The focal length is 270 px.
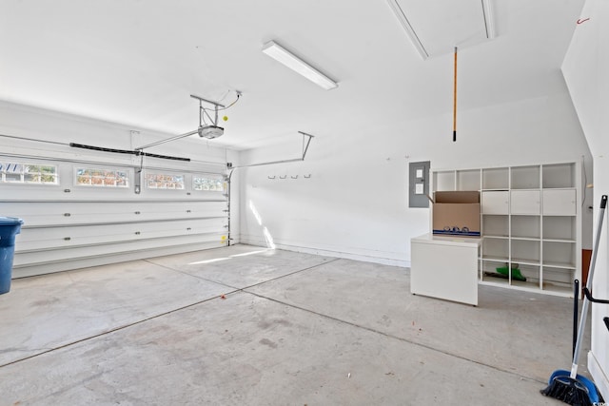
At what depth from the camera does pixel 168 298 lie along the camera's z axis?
11.3 feet

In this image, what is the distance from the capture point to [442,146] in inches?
184

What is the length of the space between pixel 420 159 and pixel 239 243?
5358 mm

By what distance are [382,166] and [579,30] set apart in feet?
10.6

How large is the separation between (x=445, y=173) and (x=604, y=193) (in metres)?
2.82

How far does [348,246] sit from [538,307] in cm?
318

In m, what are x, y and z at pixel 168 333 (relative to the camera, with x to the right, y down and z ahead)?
(-1.28, 1.23, 2.53)

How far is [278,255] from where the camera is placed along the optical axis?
6180 millimetres

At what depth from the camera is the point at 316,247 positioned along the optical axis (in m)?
6.26

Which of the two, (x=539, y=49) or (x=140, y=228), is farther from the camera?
(x=140, y=228)

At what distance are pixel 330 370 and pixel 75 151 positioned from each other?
5646 mm

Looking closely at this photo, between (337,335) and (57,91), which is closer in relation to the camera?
(337,335)

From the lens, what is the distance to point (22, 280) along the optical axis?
167 inches

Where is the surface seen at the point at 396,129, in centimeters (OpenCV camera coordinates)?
(175, -140, 513)

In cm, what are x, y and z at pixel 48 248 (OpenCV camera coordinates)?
(-434, 77, 455)

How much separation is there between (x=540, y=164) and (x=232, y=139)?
572cm

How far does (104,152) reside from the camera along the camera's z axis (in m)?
5.23

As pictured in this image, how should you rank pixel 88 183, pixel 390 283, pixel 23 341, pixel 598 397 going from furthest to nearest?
pixel 88 183 → pixel 390 283 → pixel 23 341 → pixel 598 397

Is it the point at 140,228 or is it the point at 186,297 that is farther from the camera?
the point at 140,228

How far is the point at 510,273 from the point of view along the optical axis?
378cm

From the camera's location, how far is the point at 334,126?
5.49m

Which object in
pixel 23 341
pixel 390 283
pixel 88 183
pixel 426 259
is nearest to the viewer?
pixel 23 341

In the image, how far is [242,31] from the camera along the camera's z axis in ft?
7.95
